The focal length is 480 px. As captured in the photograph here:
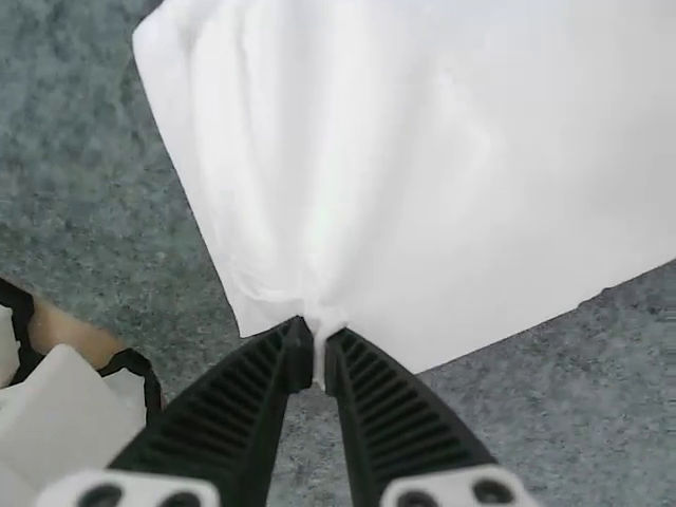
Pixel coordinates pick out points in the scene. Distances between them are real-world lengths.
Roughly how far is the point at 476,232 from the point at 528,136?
0.035 meters

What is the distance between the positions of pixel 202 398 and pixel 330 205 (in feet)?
0.253

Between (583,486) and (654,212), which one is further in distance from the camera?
(583,486)

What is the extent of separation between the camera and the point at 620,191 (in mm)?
164

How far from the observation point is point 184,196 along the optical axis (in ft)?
0.548

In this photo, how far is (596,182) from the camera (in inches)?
6.40

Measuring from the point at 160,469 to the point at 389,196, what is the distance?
0.347 feet

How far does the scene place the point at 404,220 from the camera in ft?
0.534

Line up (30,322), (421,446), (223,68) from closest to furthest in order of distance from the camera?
(421,446), (223,68), (30,322)

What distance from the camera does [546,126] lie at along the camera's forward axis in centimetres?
15.7

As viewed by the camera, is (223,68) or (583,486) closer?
(223,68)

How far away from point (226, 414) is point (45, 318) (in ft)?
0.423

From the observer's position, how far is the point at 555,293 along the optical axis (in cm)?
17.7

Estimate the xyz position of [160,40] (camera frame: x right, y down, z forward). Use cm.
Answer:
(-5.1, -6.2, 14.3)

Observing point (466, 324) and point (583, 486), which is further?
point (583, 486)

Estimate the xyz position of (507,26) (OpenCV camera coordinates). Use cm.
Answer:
(5.2, -6.7, 14.5)

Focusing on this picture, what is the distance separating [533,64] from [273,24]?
0.264ft

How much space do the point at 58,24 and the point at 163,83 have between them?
0.035 metres

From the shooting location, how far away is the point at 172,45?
0.141 metres

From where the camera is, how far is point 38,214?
6.59 inches

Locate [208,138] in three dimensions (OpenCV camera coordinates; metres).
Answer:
(-0.039, -0.034, 0.149)

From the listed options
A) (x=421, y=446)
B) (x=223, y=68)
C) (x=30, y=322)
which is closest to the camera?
(x=421, y=446)

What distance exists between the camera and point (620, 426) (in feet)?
0.724
